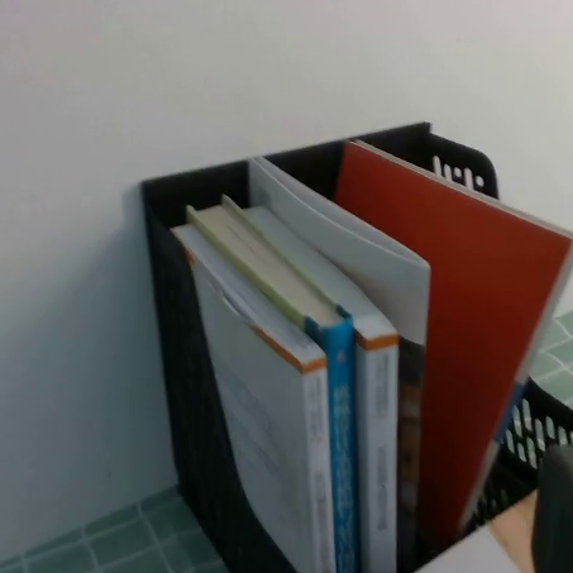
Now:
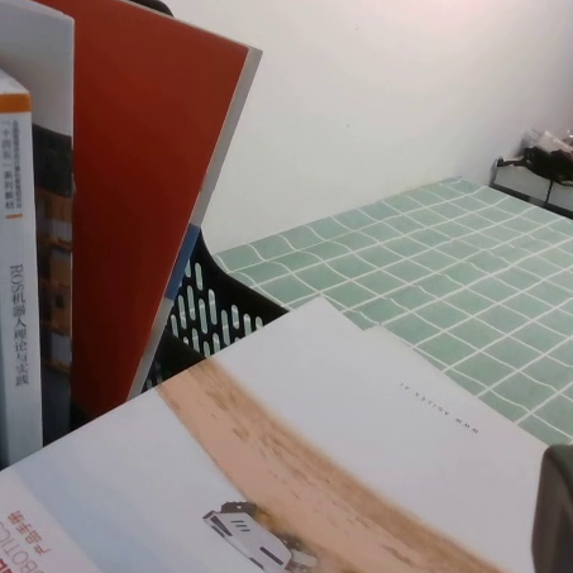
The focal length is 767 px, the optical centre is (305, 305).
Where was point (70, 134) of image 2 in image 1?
[423, 343]
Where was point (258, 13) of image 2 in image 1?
[569, 107]
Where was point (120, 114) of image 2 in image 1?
[452, 279]
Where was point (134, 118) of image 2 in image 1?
[464, 284]
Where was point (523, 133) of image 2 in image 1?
out of view
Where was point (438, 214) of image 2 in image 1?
out of view
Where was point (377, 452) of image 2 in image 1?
out of view
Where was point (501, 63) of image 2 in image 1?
out of view
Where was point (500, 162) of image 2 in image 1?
out of view
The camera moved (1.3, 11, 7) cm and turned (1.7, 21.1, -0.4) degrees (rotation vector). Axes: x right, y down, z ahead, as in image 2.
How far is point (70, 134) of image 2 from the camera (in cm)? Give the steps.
Same point in image 1: (423, 343)
Lens distortion: small
Without the rotation = (423, 343) rotated by (-1.7, -21.1, 0.4) degrees = (137, 367)
Shift in y = 367 − 134 = 233 px
Pixels from centre = 367 − 305 = 62 px
Depth = (focal length × move down − pixels from centre × move ahead) / shift = (767 × 11 − 62 × 7) / 233 = (8437 − 434) / 233 = 8003 / 233 = 34.3 cm
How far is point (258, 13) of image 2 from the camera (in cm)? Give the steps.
Same point in image 1: (569, 107)
Lens distortion: small
Without the rotation = (569, 107) rotated by (-1.7, -21.1, 0.4) degrees = (277, 142)
Shift in y = 142 − 13 = 129 px
Pixels from centre = 142 − 305 = -163 px
Depth = (focal length × move down − pixels from centre × move ahead) / shift = (767 × 11 − (-163) × 7) / 129 = (8437 − (-1141)) / 129 = 9578 / 129 = 74.2 cm
